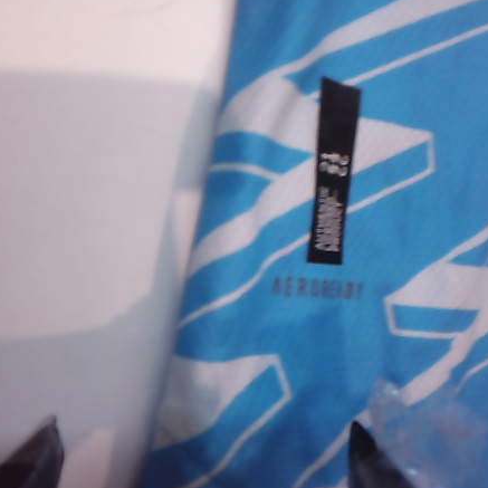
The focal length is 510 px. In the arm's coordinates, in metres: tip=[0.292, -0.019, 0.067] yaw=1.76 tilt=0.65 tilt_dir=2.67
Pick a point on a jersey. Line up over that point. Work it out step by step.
Jersey: at (411, 249)
Going straight down, the gripper lands at: (157, 389)
Gap right in the picture ≈ 0.080 m
Gap up in the picture ≈ 0.036 m
Picture right, in the arm's axes = (cos(yaw), sin(yaw)) = (cos(1.76), sin(1.76)) = (-0.188, 0.982)
Picture up, in the arm's axes = (-sin(yaw), cos(yaw)) = (-0.982, -0.188)
Move = gap right * picture right + gap up * picture up = 0.080 * (-0.188, 0.982) + 0.036 * (-0.982, -0.188) = (-0.050, 0.072) m
Goal = tip + move = (0.292, -0.019) + (-0.050, 0.072) = (0.242, 0.053) m
Length of the move = sqrt((-0.050)^2 + 0.072^2) = 0.088 m
Lined up before the move (within 0.02 m)? 0.088 >= 0.02, so no
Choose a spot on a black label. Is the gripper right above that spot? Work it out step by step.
Black label: at (335, 170)
Going straight down, the gripper lands at: (157, 389)
Gap right in the picture ≈ 0.050 m
Gap up in the picture ≈ 0.059 m
Picture right, in the arm's axes = (cos(yaw), sin(yaw)) = (cos(1.76), sin(1.76)) = (-0.188, 0.982)
Picture up, in the arm's axes = (-sin(yaw), cos(yaw)) = (-0.982, -0.188)
Move = gap right * picture right + gap up * picture up = 0.050 * (-0.188, 0.982) + 0.059 * (-0.982, -0.188) = (-0.067, 0.038) m
Goal = tip + move = (0.292, -0.019) + (-0.067, 0.038) = (0.225, 0.019) m
Length of the move = sqrt((-0.067)^2 + 0.038^2) = 0.077 m
Lined up (within 0.02 m)? 0.077 >= 0.02, so no
